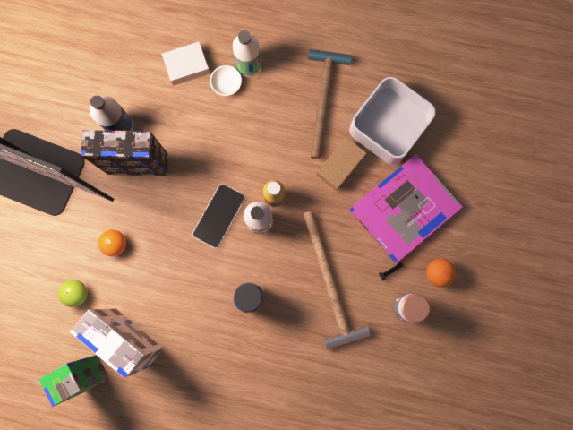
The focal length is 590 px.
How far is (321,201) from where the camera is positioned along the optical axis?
1496mm

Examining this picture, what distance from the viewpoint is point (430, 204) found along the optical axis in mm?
1471

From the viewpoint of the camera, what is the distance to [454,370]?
143.6 centimetres

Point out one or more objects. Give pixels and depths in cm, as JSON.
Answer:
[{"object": "bin", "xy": [391, 120], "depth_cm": 152.2}, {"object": "box", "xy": [124, 152], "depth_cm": 130.8}]

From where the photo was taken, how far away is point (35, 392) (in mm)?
1430

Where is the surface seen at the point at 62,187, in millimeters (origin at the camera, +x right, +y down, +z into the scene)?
(-562, -69, 1492)

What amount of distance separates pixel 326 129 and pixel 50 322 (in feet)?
2.739

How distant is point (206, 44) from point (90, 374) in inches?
34.09

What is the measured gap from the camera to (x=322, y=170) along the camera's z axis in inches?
57.62

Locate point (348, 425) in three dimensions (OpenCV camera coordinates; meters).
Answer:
(0.149, 0.501, 1.418)

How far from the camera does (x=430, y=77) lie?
154.2cm

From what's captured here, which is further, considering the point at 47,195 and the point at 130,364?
the point at 47,195

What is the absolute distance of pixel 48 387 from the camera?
1.234 meters

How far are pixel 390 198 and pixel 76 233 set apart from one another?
788mm

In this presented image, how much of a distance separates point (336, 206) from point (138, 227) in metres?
0.499

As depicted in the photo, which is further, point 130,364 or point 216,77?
point 216,77

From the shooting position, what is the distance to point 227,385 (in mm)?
1432

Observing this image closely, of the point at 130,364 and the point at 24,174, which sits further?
the point at 24,174
